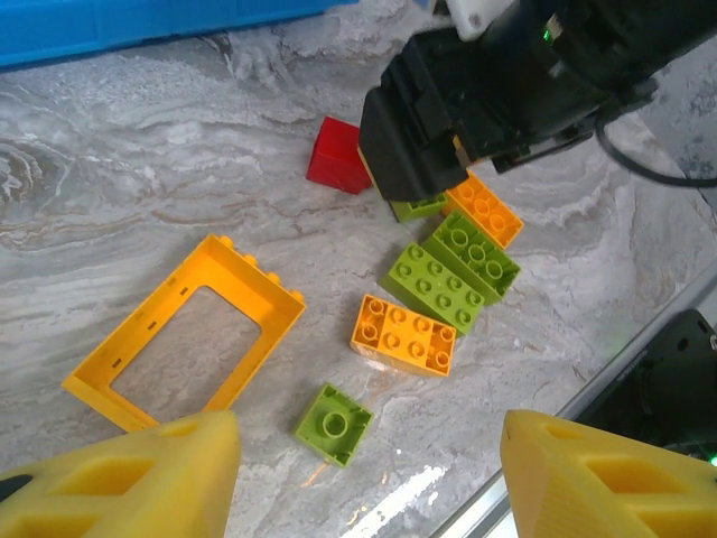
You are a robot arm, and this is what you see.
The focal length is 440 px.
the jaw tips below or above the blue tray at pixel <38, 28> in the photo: below
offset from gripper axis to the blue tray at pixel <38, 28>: 7.0 in to the left; 3.5 in up
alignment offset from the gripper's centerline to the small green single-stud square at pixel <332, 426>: 0.8 in to the left; 4.0 in down
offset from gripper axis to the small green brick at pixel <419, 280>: 1.2 in to the right; 2.1 in down
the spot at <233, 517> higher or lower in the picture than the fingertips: lower
